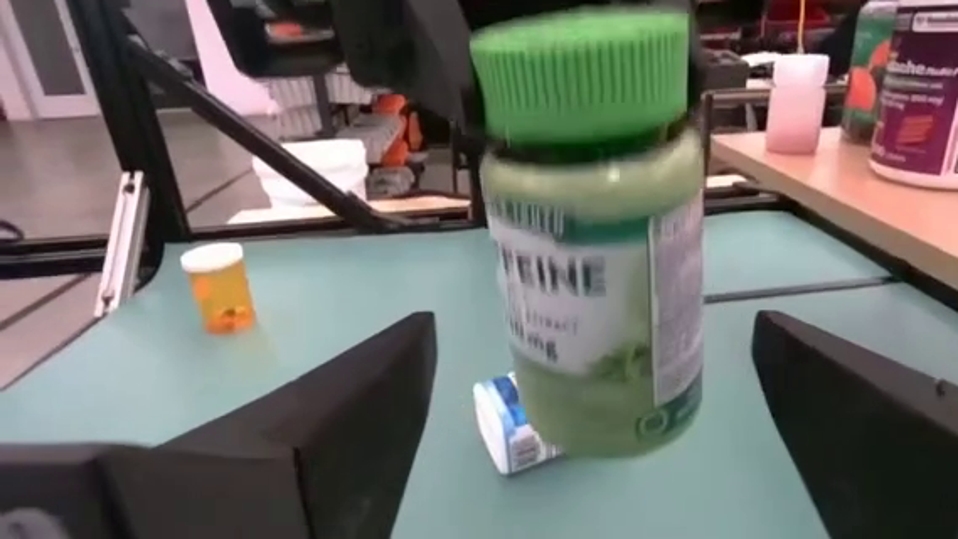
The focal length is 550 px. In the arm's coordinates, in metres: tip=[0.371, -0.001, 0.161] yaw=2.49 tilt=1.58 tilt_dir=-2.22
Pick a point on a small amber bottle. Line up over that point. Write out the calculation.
Small amber bottle: at (221, 288)
Spot straight below the gripper: (593, 330)
Gap right in the picture ≈ -0.282 m
Gap up in the picture ≈ 0.307 m
Picture right, in the arm's axes = (cos(yaw), sin(yaw)) = (cos(2.49), sin(2.49)) = (-0.795, 0.606)
Picture up, in the arm's axes = (-sin(yaw), cos(yaw)) = (-0.606, -0.795)
Move = gap right × picture right + gap up × picture up = -0.282 × (-0.795, 0.606) + 0.307 × (-0.606, -0.795) = (0.038, -0.415) m
Goal = tip + move = (0.371, -0.001) + (0.038, -0.415) = (0.409, -0.416) m
Length of the move = √(0.038² + (-0.415)²) = 0.417 m
Lined up already (within 0.02 m)? 0.417 ≥ 0.02, so no
